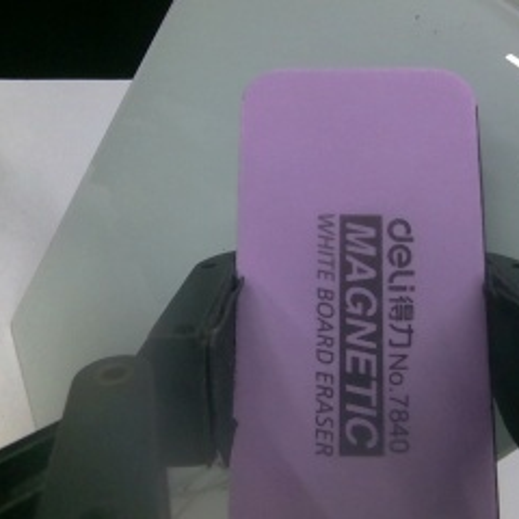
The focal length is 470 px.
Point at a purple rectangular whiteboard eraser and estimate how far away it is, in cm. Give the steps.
Pixel: (364, 440)
Edges: (241, 294), (481, 294)
Size in the image = 481 - 241 = 240 px
Actual size: about 4.7 cm
Depth = focal length * actual size / size in the image = 470 * 4.7 / 240 = 9.2 cm
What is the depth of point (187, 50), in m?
0.196
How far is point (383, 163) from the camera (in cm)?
9.4
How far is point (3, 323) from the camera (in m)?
0.302
